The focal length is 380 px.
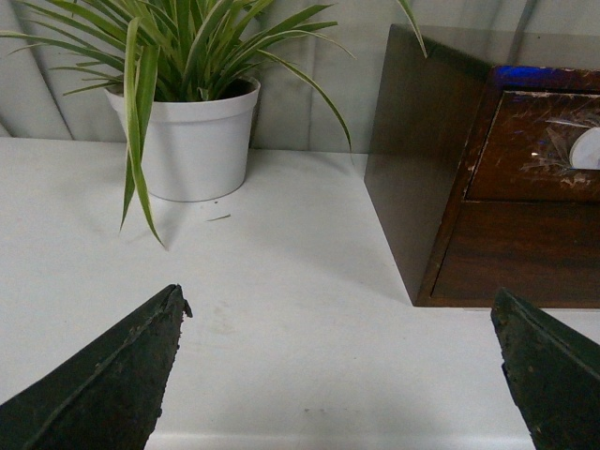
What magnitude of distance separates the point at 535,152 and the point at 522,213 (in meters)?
0.049

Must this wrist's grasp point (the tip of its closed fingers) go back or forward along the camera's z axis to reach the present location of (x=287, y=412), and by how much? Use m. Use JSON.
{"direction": "forward", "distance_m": 0.154}

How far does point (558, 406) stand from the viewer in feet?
0.250

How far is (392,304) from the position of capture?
347 millimetres

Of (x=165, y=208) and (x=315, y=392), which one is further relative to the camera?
(x=165, y=208)

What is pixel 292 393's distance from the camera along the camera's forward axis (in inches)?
10.54

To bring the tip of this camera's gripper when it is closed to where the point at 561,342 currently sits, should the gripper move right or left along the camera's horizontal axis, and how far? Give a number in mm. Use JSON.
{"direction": "right", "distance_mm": 43}

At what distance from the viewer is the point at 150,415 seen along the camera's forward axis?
0.084m

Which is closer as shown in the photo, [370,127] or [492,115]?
[492,115]

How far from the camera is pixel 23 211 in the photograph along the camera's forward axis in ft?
1.470

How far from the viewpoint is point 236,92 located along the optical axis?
1.658 feet

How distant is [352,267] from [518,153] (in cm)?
18.9

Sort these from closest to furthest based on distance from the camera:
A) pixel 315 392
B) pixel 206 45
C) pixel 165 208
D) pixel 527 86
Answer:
pixel 527 86 → pixel 315 392 → pixel 206 45 → pixel 165 208

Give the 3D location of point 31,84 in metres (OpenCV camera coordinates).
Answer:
(-0.412, -0.223, 0.568)

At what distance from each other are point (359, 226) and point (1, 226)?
0.414 metres

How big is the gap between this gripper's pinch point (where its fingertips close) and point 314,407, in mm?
190

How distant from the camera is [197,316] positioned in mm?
324

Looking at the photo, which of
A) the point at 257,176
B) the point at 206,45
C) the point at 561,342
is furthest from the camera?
the point at 257,176

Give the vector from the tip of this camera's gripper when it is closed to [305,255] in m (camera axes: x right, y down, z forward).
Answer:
(-0.005, 0.009, 0.302)

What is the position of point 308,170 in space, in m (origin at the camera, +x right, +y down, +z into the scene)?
(0.013, -0.092, 0.577)

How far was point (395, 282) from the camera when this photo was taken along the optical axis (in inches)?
14.66

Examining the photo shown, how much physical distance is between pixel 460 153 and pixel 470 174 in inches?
0.68

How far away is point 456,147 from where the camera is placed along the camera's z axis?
269mm

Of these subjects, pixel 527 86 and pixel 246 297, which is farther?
pixel 246 297

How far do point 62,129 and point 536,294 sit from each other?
0.707 meters

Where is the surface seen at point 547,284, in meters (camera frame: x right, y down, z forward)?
(0.216, 0.048, 0.324)

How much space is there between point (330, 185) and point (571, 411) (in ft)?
1.572
